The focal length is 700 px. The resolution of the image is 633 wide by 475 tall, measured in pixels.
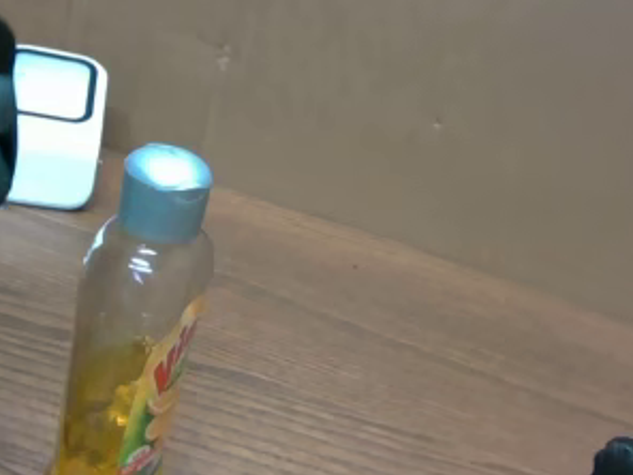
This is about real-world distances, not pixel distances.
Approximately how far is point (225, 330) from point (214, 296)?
3.9 cm

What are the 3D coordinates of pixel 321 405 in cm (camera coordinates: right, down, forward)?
(0.2, 9.7, 40.9)

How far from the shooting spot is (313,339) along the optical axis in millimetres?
467

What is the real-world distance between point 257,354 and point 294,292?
0.292 ft

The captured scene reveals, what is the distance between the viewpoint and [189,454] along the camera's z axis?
343 mm

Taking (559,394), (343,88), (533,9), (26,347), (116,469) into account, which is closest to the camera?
(116,469)

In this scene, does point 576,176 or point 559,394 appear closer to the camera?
point 559,394

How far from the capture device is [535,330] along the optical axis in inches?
22.53

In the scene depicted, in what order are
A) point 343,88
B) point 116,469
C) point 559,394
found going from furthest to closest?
point 343,88 → point 559,394 → point 116,469

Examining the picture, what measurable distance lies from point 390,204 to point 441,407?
23.5 centimetres

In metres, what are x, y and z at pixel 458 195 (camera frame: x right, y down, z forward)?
(0.123, -0.037, 0.621)

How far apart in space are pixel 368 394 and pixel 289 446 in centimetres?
7.7

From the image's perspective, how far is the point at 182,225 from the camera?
0.775 ft

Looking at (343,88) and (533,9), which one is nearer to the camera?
(533,9)

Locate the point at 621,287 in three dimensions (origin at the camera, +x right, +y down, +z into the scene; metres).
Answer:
(0.266, 0.044, 0.634)

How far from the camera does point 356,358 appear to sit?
0.462 meters

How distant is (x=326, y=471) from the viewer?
0.363 metres

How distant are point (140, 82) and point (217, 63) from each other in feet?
0.251

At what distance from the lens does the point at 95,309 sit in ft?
0.794

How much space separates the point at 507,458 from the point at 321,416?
0.112m

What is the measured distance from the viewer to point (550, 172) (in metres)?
0.602

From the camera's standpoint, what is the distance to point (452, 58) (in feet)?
1.888

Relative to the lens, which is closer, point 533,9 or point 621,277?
point 533,9
